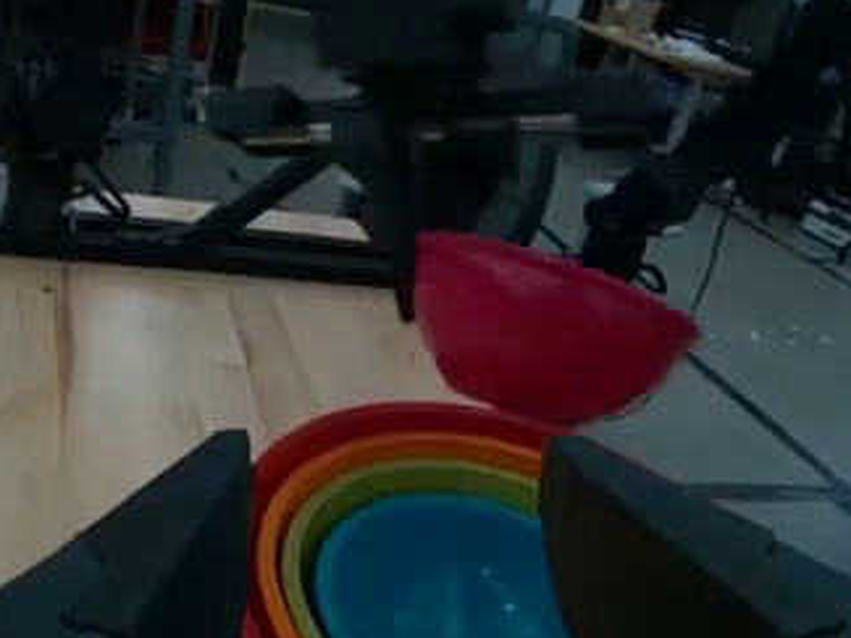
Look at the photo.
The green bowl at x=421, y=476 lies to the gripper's right.
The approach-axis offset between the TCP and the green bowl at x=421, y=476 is 0.277 meters.
